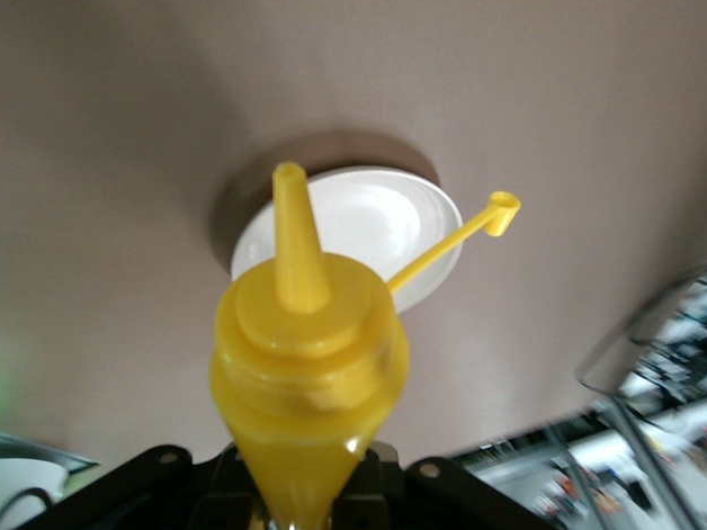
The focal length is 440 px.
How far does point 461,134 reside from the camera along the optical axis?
1.089 feet

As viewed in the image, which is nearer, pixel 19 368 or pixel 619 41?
pixel 619 41

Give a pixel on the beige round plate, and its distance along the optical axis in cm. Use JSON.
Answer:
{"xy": [364, 223], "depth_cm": 37.2}

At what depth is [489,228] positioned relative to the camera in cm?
20.5

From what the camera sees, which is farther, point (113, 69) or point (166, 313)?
point (166, 313)

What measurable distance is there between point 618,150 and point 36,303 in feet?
1.705

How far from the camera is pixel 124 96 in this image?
0.250m

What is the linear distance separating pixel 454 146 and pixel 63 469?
655 mm

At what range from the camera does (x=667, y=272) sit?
24.08 inches

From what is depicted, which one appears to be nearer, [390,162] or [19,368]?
[390,162]

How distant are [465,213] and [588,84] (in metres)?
0.139

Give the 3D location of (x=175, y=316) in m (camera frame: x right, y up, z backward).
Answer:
(-0.170, -0.049, -0.413)

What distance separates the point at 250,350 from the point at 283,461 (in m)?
0.025

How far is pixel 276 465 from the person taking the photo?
3.57 inches

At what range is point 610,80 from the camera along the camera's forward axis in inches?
12.91

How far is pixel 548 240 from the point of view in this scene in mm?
472

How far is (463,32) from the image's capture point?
271 mm

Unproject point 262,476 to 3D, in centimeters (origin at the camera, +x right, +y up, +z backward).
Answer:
(-2.0, -4.6, -9.5)
